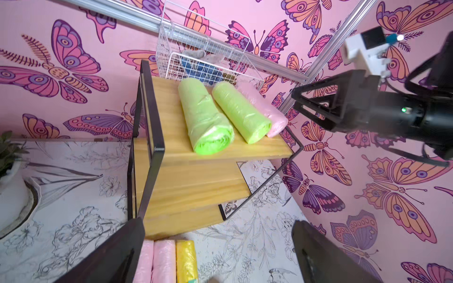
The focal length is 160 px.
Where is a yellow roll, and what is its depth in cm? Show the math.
Pixel: (186, 255)
Edges: (176, 261), (196, 261)
Apparent size = 196 - 176 = 20 px
Real size: about 4.8 cm
Distance from the camera = focal length * real size / apparent size = 160 * 4.8 / 20 = 38.4 cm
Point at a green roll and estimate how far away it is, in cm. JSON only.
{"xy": [210, 127], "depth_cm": 20.8}
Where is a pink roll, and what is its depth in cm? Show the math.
Pixel: (244, 86)
Edges: (247, 81), (280, 132)
Apparent size = sqrt((280 - 247)^2 + (132 - 81)^2) = 61 px
Real size: about 13.7 cm
Distance from the camera = focal length * real size / apparent size = 160 * 13.7 / 61 = 35.9 cm
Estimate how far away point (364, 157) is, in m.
0.595
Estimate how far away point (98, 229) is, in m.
0.398
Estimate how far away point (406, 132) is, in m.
0.210
